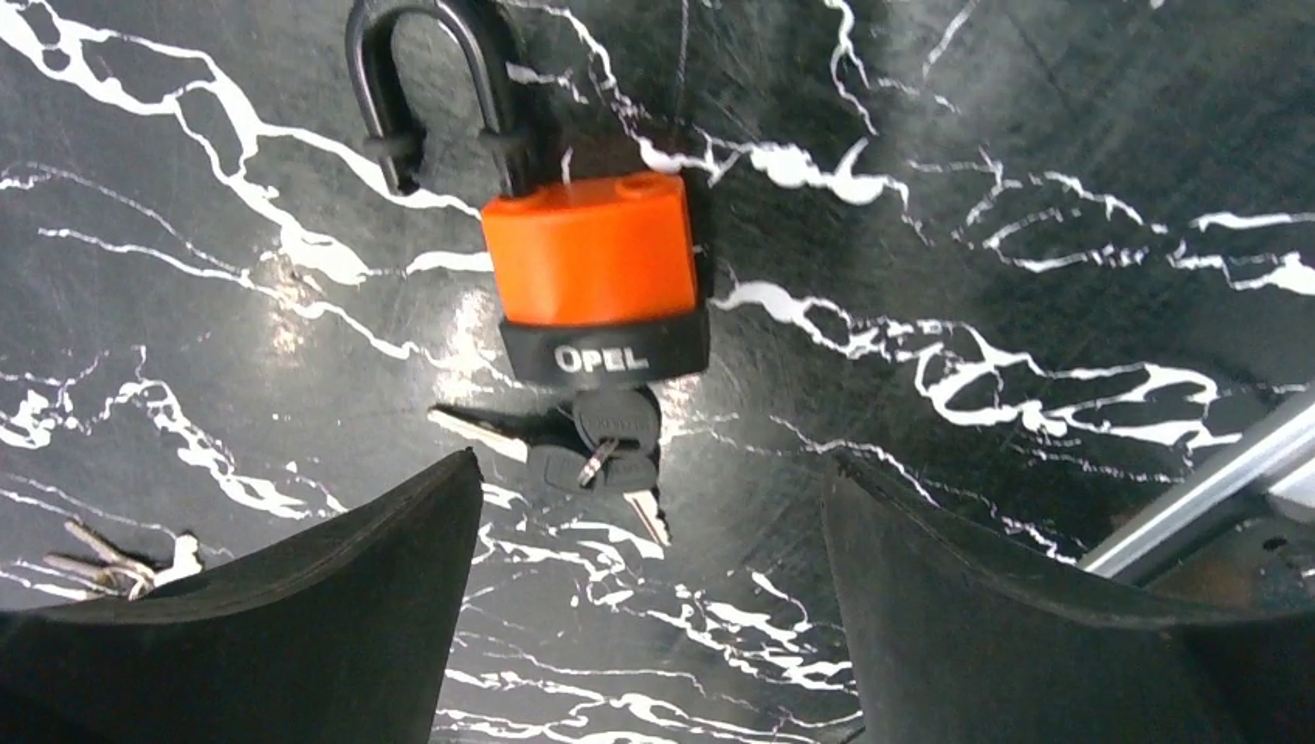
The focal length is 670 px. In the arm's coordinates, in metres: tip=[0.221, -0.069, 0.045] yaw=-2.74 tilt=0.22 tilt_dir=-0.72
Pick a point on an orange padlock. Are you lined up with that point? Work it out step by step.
Orange padlock: at (597, 279)
Spot straight below the gripper: (635, 385)
Error right in the picture ≈ -0.006 m
Error up in the picture ≈ 0.038 m
Picture right, in the arm's axes = (cos(yaw), sin(yaw)) = (cos(-2.74), sin(-2.74)) = (-0.920, -0.391)
Picture up, in the arm's axes = (-sin(yaw), cos(yaw)) = (0.391, -0.920)
Move = error right · picture right + error up · picture up = -0.006 · (-0.920, -0.391) + 0.038 · (0.391, -0.920) = (0.020, -0.033) m
Goal = tip + move = (0.221, -0.069) + (0.020, -0.033) = (0.241, -0.102) m
Distance to move = √(0.020² + (-0.033)²) = 0.039 m
Lined up (within 0.02 m)? 0.039 ≥ 0.02, so no
